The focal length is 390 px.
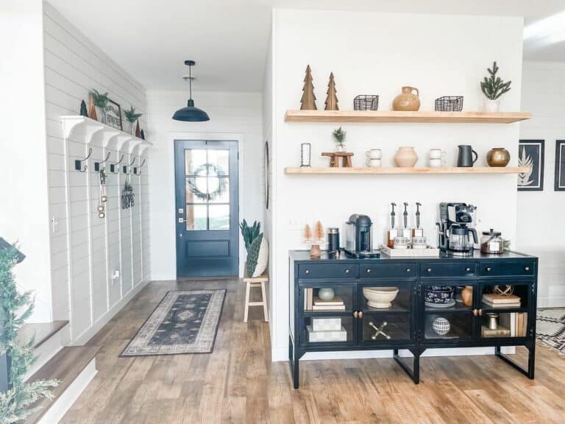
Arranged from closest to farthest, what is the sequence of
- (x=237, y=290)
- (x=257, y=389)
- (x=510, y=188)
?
(x=257, y=389), (x=510, y=188), (x=237, y=290)

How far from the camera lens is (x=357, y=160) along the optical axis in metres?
3.21

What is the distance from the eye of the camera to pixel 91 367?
2934 mm

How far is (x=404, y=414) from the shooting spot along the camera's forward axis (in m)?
2.46

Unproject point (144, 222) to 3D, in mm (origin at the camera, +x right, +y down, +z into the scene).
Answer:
(-1976, 153, 5602)

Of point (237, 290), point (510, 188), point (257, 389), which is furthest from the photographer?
point (237, 290)

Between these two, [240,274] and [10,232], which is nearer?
[10,232]

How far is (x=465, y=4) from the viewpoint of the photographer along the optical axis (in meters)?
2.98

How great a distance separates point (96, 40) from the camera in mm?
3771

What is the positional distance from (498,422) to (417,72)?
8.46 feet

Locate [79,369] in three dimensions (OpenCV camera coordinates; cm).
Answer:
(-141, 109, 271)

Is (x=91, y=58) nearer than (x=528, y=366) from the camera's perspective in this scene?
No

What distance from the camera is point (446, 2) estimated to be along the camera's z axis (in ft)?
9.66

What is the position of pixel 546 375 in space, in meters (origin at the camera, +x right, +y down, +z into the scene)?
(2.01, 1.24, 2.98)

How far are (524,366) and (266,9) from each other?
11.5 ft

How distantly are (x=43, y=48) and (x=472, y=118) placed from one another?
3.27m

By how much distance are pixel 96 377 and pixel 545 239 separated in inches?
195

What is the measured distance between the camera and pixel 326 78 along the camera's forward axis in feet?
10.4

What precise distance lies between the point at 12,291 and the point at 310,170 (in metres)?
1.97

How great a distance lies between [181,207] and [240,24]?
3.16 meters

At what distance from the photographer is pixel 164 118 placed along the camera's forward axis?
578 centimetres

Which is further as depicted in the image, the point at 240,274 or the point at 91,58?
the point at 240,274

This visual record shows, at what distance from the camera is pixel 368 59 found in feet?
10.4
